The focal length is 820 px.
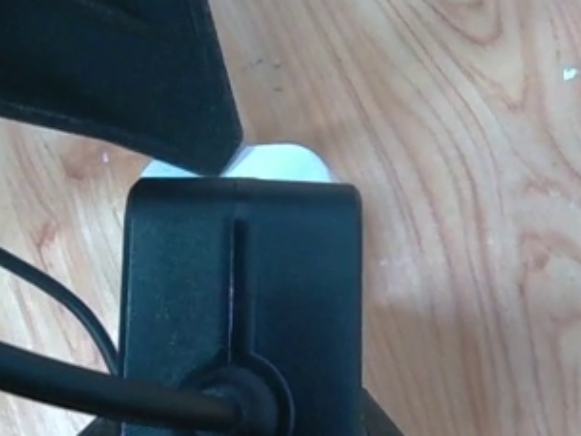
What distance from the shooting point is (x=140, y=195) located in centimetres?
10.8

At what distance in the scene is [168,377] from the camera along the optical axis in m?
0.100

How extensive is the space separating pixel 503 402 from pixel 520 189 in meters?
0.050

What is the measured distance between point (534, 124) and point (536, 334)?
50 mm

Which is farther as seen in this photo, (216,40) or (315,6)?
(315,6)

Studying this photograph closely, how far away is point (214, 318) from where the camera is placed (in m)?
0.101

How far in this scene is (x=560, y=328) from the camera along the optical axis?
18.4 cm

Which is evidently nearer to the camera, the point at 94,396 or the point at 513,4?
the point at 94,396

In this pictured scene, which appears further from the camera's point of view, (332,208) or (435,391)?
(435,391)

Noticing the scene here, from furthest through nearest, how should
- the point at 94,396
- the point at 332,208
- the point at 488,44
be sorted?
the point at 488,44
the point at 332,208
the point at 94,396

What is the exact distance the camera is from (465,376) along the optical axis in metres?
0.187

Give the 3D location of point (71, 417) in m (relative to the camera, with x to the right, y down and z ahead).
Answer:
(-0.057, 0.052, 0.208)

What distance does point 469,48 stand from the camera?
204 millimetres

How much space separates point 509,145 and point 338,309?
0.358 feet

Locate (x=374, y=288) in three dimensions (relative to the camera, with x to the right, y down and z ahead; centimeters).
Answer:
(2.0, 1.7, 19.7)

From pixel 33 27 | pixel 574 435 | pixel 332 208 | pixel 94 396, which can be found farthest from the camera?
pixel 574 435

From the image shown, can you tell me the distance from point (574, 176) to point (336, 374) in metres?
0.114

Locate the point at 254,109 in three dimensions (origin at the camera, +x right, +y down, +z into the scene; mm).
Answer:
(-9, -27, 215)

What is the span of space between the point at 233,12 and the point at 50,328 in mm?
97

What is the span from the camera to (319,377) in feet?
0.324

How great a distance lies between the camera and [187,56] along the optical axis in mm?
159

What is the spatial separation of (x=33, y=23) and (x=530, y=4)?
119 mm

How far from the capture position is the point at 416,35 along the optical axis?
0.684ft
